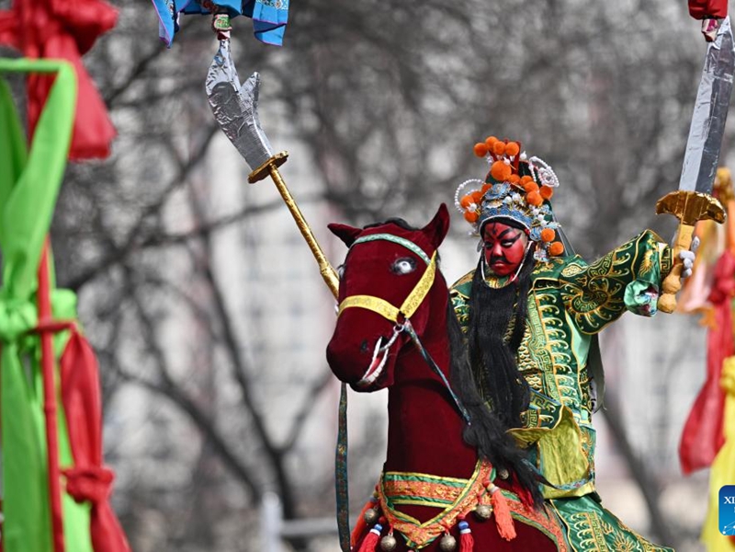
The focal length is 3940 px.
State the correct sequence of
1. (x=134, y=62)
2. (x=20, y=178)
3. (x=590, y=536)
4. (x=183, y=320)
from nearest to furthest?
(x=20, y=178) → (x=590, y=536) → (x=134, y=62) → (x=183, y=320)

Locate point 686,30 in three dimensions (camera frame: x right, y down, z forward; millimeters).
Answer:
(2978, -2284, 36715)

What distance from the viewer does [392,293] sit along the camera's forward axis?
45.3ft

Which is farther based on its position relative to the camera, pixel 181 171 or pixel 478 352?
pixel 181 171

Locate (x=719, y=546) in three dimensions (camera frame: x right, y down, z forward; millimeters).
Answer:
(1618, 1238, 18076)

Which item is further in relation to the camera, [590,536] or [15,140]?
[590,536]

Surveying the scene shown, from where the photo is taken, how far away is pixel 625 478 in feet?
170

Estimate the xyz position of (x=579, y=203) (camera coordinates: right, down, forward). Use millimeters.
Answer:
(1980, -674, 36810)

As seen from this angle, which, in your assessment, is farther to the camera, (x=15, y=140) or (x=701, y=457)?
(x=701, y=457)

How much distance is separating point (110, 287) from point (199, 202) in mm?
5503

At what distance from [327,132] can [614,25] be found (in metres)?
2.84

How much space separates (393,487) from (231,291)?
35.7 meters

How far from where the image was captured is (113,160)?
31831 mm

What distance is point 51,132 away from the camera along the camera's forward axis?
1173cm

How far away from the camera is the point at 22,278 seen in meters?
11.6

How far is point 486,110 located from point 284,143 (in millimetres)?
6454

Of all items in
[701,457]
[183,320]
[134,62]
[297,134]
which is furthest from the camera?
[183,320]

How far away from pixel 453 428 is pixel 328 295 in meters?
32.9

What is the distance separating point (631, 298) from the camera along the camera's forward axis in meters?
15.5

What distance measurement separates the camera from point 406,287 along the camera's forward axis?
1389 cm

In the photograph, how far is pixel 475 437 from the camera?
46.8 ft

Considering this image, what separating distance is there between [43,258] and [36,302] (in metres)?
0.15

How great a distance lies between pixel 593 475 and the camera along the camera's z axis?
15897mm
